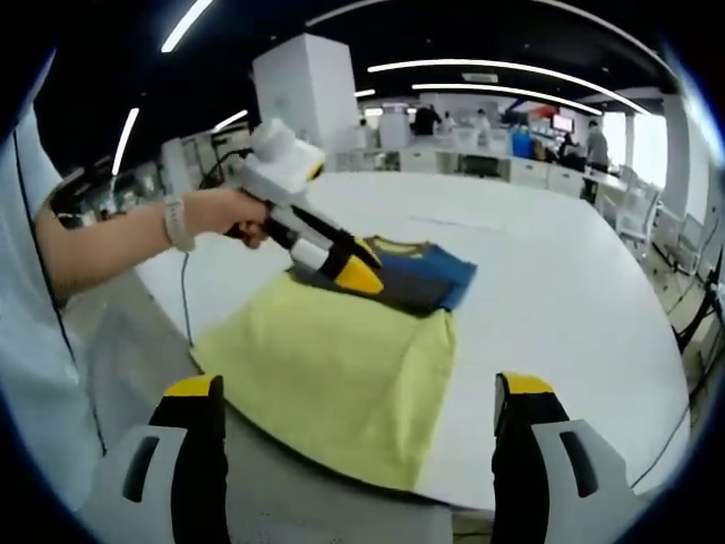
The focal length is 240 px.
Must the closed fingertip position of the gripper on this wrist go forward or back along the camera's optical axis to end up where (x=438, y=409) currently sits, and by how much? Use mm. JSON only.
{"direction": "forward", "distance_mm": 82}

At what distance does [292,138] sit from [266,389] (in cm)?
28.0

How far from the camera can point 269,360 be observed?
11.62 inches

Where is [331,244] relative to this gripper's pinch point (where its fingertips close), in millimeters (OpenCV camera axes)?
(-37, -83, 103)

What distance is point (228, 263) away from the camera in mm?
557

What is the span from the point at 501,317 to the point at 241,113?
6.134 meters

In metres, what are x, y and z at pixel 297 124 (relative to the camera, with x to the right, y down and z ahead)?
(-0.779, -1.910, 2.586)

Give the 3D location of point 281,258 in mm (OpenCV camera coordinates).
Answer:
(-177, -33, 535)

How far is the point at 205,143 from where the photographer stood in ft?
15.166

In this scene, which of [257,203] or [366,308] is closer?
[257,203]

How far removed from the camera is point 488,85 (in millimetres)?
3807

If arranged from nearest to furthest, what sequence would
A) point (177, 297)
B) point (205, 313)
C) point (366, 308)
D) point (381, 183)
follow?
point (366, 308)
point (205, 313)
point (177, 297)
point (381, 183)

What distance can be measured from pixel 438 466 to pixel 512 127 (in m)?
6.185

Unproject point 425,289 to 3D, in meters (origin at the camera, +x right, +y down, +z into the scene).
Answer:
(0.106, 0.026, 0.369)

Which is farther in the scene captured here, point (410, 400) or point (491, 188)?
point (491, 188)

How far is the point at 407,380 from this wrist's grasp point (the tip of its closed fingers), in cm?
14.0

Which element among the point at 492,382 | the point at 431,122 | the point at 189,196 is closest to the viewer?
the point at 189,196

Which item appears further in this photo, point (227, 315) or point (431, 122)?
point (431, 122)

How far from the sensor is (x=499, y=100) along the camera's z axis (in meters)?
3.923

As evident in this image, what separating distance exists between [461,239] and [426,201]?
11.42 inches

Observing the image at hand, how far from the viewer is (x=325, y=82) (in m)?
2.361

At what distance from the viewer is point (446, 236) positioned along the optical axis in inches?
20.91

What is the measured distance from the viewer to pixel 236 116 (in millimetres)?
4233

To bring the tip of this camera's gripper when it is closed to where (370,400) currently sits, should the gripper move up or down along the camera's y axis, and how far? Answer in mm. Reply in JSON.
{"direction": "down", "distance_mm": 82}

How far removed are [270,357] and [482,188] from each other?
3.091 feet

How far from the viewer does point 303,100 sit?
7.760ft

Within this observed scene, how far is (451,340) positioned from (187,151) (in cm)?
675.4
